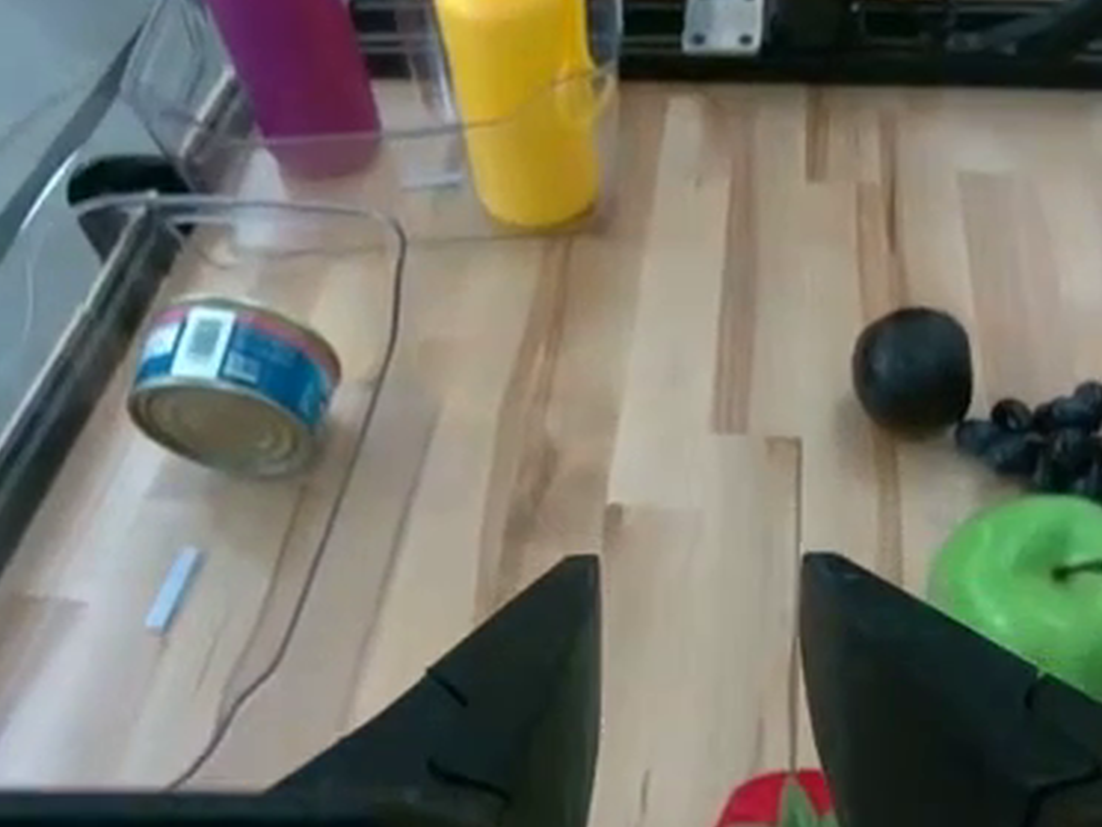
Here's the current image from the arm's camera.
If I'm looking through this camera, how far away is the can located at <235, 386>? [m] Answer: About 0.391 m.
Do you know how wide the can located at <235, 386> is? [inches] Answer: About 3.2 in.
